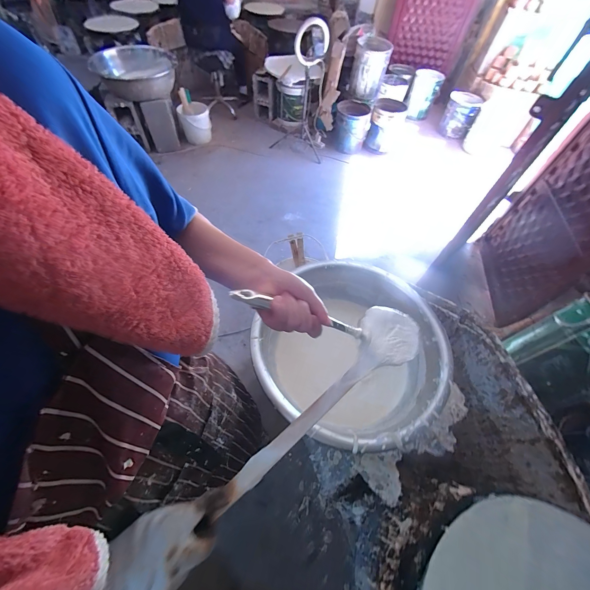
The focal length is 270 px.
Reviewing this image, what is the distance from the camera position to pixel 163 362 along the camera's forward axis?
26.9cm

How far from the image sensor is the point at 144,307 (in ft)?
0.622

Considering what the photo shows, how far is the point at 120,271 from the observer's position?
0.574 ft

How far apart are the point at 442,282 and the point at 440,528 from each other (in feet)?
6.167

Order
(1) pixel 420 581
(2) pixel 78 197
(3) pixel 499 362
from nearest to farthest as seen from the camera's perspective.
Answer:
(2) pixel 78 197 < (1) pixel 420 581 < (3) pixel 499 362

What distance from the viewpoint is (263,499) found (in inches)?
45.19

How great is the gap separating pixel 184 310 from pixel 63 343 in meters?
0.081

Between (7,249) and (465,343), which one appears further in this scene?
(465,343)

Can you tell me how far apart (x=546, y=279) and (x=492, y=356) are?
0.982 meters

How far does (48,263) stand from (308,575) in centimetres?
140.5

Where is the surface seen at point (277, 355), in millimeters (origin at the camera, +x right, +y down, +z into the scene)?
(-50, 178, 798)

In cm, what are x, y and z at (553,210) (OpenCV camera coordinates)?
(140.0, -45.6, 147.5)

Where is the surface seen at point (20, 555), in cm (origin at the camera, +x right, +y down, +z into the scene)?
(-16.2, 15.4, 16.1)

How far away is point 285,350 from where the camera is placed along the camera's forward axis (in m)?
0.806

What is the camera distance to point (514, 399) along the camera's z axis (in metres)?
0.776

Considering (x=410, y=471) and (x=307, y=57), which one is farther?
(x=307, y=57)

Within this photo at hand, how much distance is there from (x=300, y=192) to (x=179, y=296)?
227.8 cm

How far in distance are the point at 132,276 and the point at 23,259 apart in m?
0.058

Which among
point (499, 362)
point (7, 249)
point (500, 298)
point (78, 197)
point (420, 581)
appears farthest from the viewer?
point (500, 298)

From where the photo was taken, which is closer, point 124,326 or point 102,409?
point 124,326

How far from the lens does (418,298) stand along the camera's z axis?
31.35 inches

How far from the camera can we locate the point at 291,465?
3.982ft

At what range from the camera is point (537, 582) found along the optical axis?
1.294 ft
